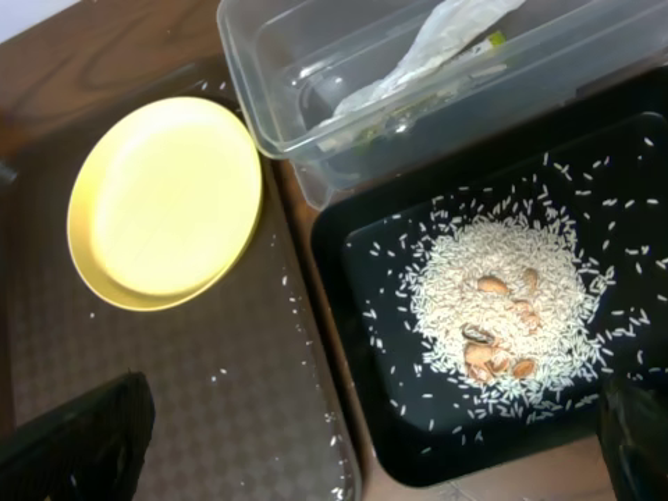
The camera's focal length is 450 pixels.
Prompt: Work out how far the surface at [56, 77] is from the camera's viewpoint. Answer in centimetres. Leave out the unit.
Response: 48.8

Prompt: From where this photo was taken, how far away is the surface at [113, 116] (centimetres)? Leave out the unit.
Response: 44.0

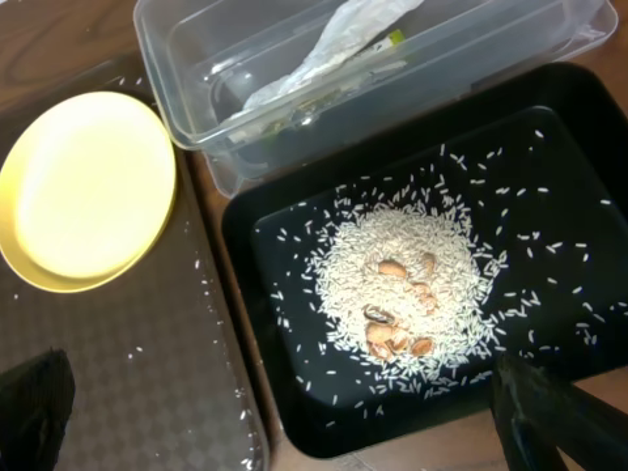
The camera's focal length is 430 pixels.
Prompt: Work out how far the surface at [463, 274] is from the camera's viewpoint. Answer in centimetres. Leave out the unit.
Response: 30.7

Prompt: From where this photo was taken, how far away is the surface at [374, 119] (centimetres)? Leave out the unit.
Response: 33.4

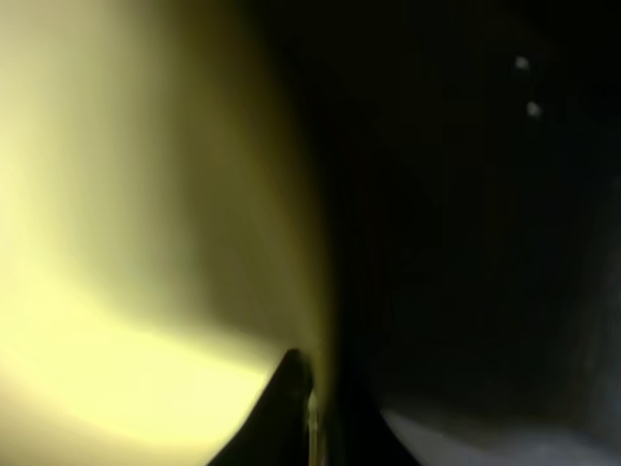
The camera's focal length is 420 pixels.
Prompt: Work out how far the surface at [443, 193] is from the camera's viewpoint. Answer in centimetres. Leave out the unit.
Response: 7.0

Prompt: From where this photo was taken, how far away is the surface at [476, 413] (centimetres)? Leave out the unit.
Response: 8.2

